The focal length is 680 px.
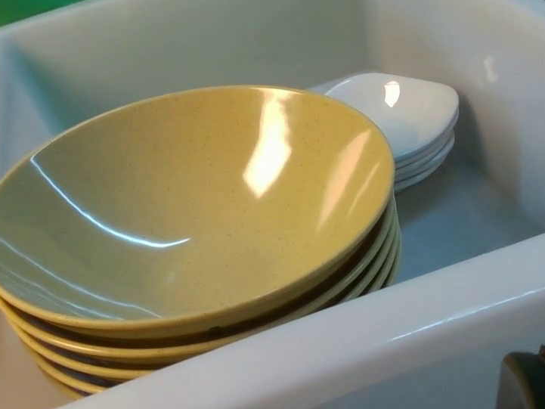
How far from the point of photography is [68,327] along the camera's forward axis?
1.001 ft

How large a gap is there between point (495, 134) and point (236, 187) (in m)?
0.205

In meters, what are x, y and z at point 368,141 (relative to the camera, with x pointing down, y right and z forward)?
(-0.036, 0.055, 0.388)

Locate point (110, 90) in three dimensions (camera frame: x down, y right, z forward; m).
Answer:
(-0.113, -0.159, 0.687)

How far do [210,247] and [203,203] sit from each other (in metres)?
0.032

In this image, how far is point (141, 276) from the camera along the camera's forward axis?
42.1 centimetres

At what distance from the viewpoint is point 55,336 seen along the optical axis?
1.007 ft

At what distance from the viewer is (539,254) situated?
0.268 meters

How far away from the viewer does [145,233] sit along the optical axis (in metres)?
0.442

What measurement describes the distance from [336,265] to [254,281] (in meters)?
0.105

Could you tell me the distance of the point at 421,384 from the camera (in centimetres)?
30.6

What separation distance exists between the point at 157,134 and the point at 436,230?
0.705 feet

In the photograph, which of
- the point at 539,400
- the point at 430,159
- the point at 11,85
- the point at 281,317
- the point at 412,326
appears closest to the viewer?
the point at 539,400

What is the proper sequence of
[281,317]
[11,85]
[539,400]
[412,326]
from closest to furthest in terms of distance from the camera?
[539,400] < [412,326] < [281,317] < [11,85]

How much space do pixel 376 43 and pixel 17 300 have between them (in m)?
0.506

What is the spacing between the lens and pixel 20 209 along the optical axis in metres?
0.393

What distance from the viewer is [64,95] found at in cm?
68.0

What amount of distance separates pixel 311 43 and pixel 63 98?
0.252m

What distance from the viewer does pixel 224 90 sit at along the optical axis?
0.454 metres

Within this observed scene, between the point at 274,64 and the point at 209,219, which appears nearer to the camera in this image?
the point at 209,219

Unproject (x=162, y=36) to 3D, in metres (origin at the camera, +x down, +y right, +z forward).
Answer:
(-0.162, -0.106, 0.673)

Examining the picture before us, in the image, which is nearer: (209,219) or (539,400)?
(539,400)

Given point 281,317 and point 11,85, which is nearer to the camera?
point 281,317
